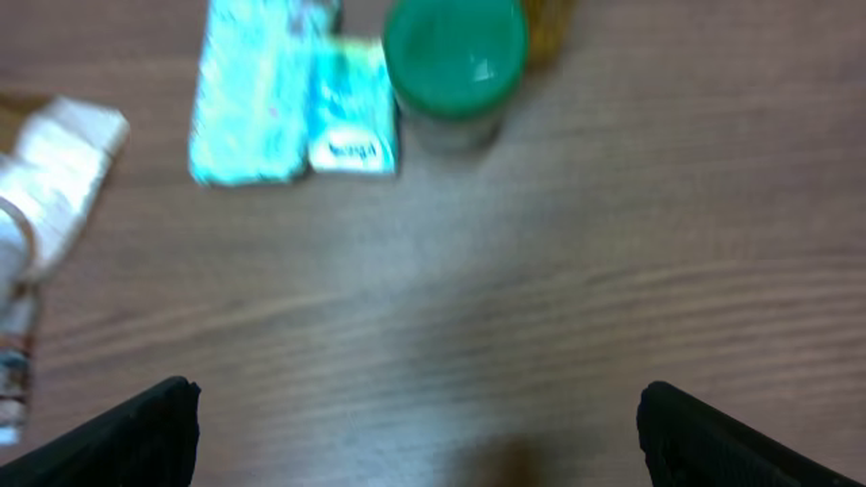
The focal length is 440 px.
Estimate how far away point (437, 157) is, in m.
0.28
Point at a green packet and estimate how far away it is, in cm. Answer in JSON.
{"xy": [353, 108], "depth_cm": 25.0}
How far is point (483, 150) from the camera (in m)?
0.28
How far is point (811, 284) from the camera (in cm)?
26.7
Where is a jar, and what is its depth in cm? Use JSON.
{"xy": [455, 39], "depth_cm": 19.1}
